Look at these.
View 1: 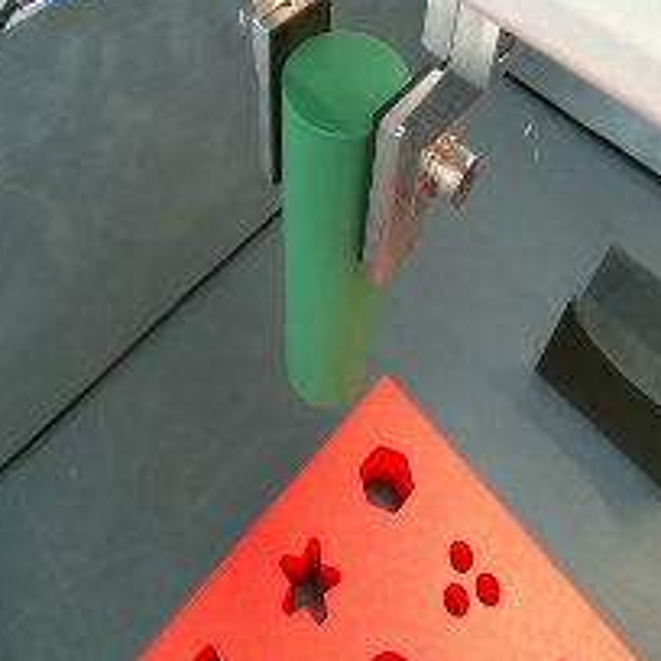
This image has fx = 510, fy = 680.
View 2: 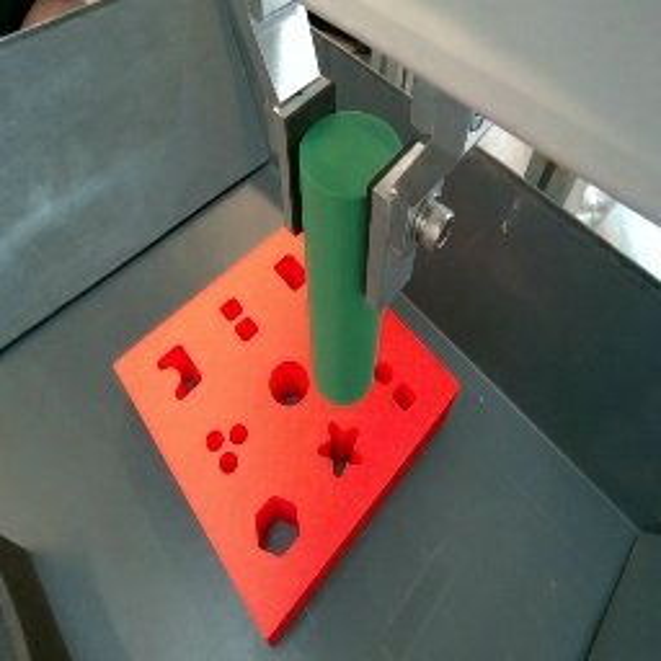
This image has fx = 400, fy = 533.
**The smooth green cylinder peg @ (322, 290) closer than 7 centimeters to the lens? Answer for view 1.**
no

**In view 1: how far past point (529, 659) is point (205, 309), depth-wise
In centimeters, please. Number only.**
15.3

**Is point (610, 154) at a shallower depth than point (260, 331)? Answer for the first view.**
no

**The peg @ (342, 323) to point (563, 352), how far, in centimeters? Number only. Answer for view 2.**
29.7

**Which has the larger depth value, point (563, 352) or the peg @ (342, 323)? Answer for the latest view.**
point (563, 352)

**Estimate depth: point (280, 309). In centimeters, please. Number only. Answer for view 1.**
44.9

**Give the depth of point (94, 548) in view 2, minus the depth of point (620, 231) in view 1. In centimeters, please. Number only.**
-15.0

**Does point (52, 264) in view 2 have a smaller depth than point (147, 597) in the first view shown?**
no

